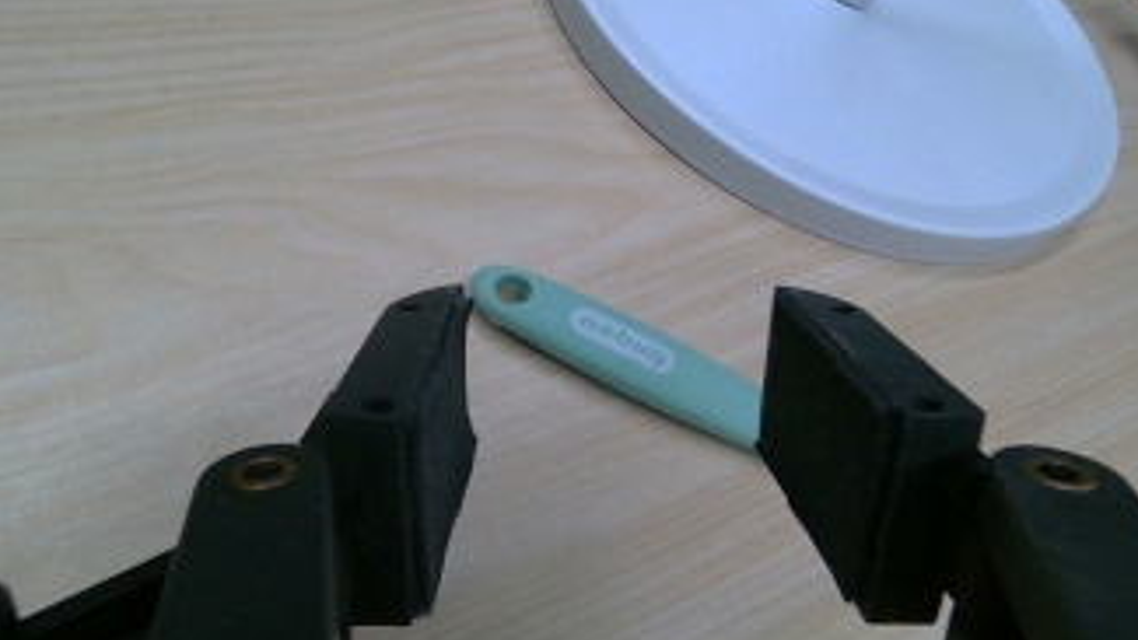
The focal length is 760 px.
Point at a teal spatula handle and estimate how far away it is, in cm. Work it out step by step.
Pixel: (600, 340)
Edge pixels: (604, 382), (635, 323)
Size in the image = √((635 - 604)² + (382 - 323)²) = 67 px
True size ≈ 1.4 cm
Distance = focal length · true size / size in the image = 760 · 1.4 / 67 = 15.9 cm
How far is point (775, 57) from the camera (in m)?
0.224
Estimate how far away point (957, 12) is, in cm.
26.7
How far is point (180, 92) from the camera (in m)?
0.173
